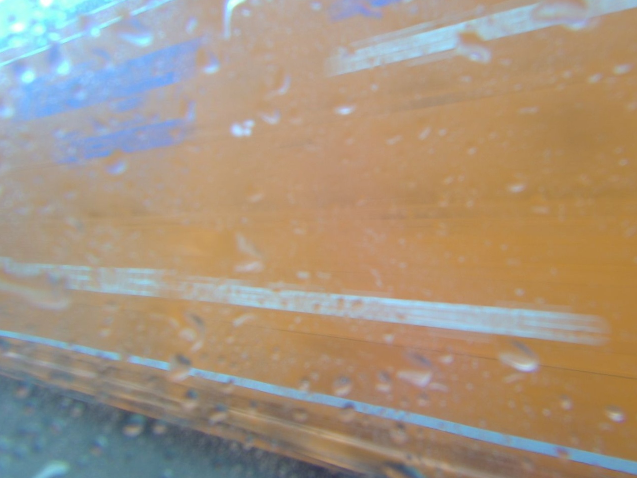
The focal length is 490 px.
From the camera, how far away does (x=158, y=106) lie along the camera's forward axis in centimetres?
365

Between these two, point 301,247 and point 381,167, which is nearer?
point 381,167

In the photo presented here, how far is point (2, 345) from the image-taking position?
485 cm

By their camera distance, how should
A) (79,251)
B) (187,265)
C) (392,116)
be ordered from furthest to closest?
1. (79,251)
2. (187,265)
3. (392,116)

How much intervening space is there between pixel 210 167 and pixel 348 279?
1.31 metres

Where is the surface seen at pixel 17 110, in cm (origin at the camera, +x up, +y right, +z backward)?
(112, -269, -468)

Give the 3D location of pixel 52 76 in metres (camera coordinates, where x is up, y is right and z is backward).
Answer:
(1.35, -2.28, -4.44)

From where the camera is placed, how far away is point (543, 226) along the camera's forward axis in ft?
6.70

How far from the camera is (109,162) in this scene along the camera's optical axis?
3.99 meters

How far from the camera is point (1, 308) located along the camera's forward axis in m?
4.88

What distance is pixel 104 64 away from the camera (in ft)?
13.2

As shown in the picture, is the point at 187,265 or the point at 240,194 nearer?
the point at 240,194

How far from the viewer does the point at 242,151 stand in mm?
3130

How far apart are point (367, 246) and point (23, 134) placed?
148 inches

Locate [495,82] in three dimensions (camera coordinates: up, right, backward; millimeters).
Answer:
(676, 799, -2148)

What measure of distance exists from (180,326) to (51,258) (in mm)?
1837

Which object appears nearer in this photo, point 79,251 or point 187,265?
point 187,265

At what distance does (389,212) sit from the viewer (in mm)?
2495

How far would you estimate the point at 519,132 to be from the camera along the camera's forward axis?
2.11m

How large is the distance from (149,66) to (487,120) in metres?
2.58

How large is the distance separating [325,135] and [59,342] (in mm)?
3038

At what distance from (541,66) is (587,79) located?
0.68 ft

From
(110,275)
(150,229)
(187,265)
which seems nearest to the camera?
(187,265)
